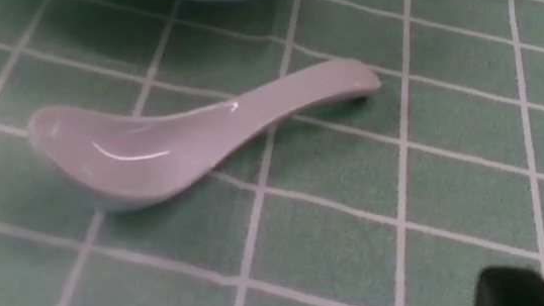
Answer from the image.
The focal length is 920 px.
Relative to the camera, the spot at pixel (210, 53) is deeper than the spot at pixel (243, 273) by 70 millimetres.
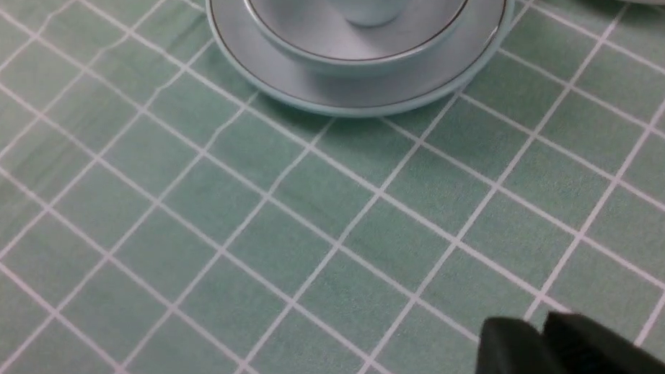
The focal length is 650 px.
Relative to the camera, the spot at pixel (347, 34) is deeper than the spot at pixel (47, 310) by 62 millimetres.
